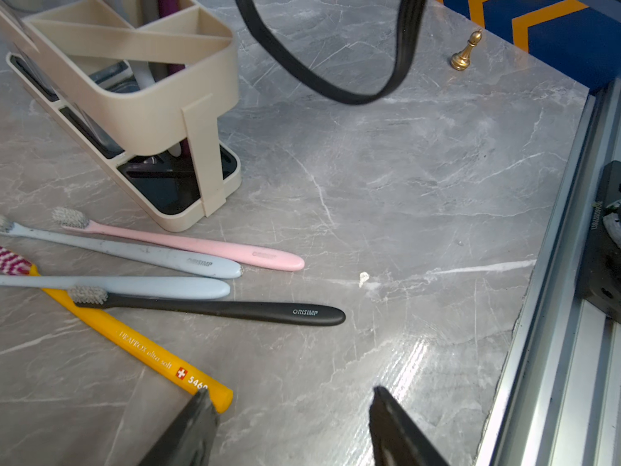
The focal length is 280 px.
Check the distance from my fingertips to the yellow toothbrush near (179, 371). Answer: 109 mm away.
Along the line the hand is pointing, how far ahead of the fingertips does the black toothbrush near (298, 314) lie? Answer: 95 mm more.
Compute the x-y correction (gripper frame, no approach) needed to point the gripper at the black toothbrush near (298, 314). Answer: The sideways and vertical offset from the gripper's axis to the black toothbrush near (298, 314) is 3 mm to the right and 44 mm down.
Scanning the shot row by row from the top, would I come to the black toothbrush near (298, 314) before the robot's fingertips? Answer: Yes.
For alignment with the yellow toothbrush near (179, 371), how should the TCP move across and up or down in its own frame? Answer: Go 72 mm to the left and 57 mm down.
